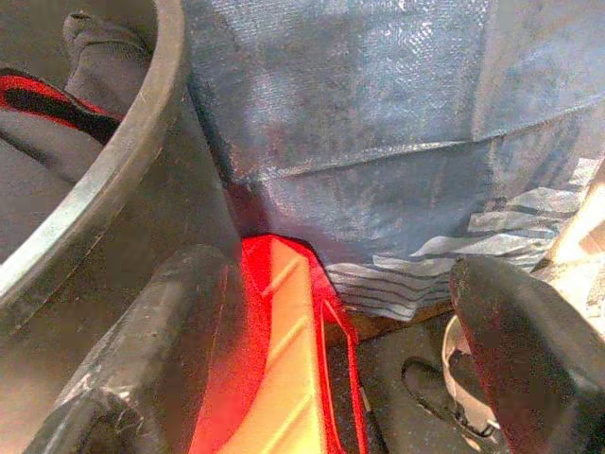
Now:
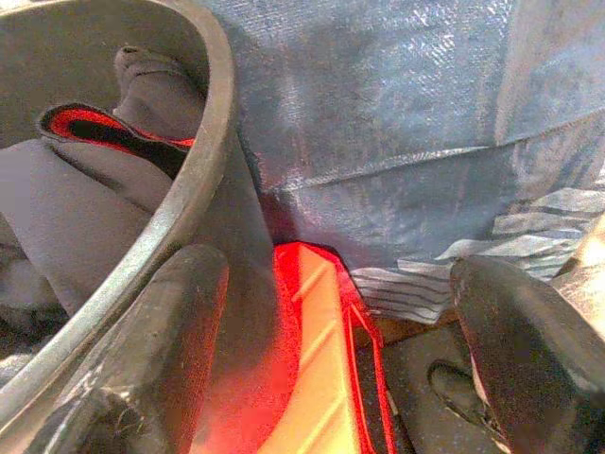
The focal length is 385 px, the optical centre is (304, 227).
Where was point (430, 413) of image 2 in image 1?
[403, 410]
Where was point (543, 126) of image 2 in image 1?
[519, 123]
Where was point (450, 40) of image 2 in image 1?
[428, 28]
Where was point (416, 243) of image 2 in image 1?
[391, 239]
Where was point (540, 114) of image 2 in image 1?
[517, 111]
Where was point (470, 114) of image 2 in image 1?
[447, 108]
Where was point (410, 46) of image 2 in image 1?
[387, 33]
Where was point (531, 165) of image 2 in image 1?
[507, 162]
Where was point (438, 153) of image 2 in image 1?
[414, 147]
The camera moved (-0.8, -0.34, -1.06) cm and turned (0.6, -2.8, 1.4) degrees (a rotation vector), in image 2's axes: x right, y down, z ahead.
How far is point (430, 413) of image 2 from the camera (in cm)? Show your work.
Match in image 1: (403, 410)
Lens distortion: small
Corrected for the turn = (403, 410) rotated by (-0.6, 2.8, -1.4) degrees = (428, 415)
Disparity in x = 428 - 430 = -2 px, too small to triangulate
Estimated depth ≈ 68.2 cm
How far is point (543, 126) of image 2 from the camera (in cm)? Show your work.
Match in image 1: (519, 123)
Lens distortion: small
Corrected for the turn = (519, 123) rotated by (-0.6, 2.8, -1.4) degrees = (541, 119)
Disparity in y = 119 - 126 = -7 px, too small to triangulate
Estimated depth ≈ 33.6 cm
